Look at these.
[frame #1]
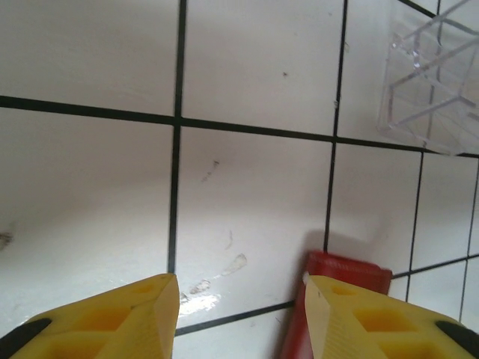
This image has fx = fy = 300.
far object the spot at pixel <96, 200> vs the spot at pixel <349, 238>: the spot at pixel <349, 238>
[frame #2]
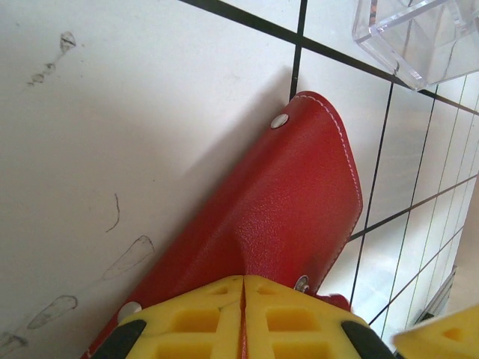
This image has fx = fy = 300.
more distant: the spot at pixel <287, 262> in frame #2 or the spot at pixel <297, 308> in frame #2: the spot at pixel <287, 262> in frame #2
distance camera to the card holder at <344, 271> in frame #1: 168 millimetres
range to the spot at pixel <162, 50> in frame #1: 126 millimetres
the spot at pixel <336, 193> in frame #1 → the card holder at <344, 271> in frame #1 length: 48 millimetres
